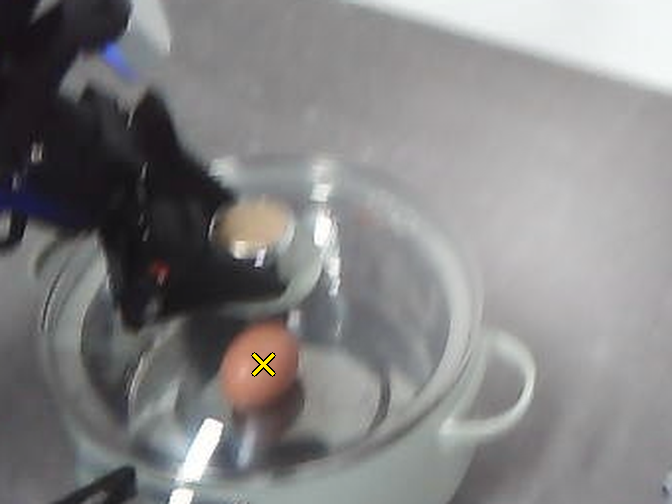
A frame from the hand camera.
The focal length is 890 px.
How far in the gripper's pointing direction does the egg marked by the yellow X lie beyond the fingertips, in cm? 37.1 cm
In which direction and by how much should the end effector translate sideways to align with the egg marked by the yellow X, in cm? 8.5 cm left
